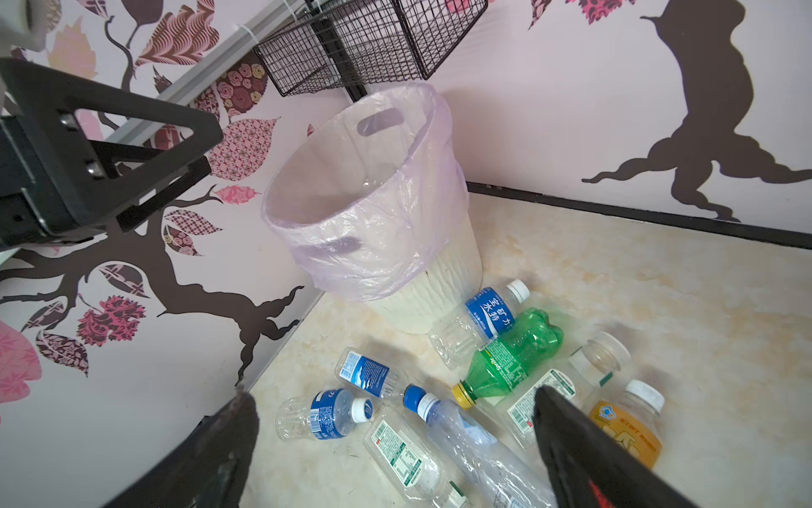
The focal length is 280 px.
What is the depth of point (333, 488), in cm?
42.0
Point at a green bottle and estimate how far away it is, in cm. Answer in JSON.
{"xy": [528, 343], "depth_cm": 36.8}
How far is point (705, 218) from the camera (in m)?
0.419
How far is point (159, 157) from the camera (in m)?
0.152
